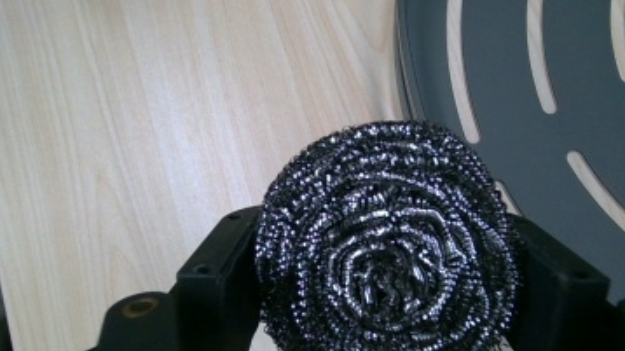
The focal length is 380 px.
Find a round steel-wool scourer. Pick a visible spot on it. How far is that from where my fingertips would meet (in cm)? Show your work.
Where the fingertips would meet: pixel (364, 226), depth ≈ 11.2 cm
Round steel-wool scourer: pixel (388, 238), depth ≈ 6.2 cm
Forward = object depth - fingertip depth = 6.2 - 11.2 = -5.0 cm
Right of the fingertips ≈ 0.0 cm
Down from the fingertips ≈ -0.1 cm
Distance = √(forward² + right² + down²) = √((-5.0)² + 0.0² + (-0.1)²) = 5.0 cm
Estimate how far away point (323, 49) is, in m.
0.203
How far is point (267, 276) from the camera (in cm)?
7.0
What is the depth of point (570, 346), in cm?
6.7
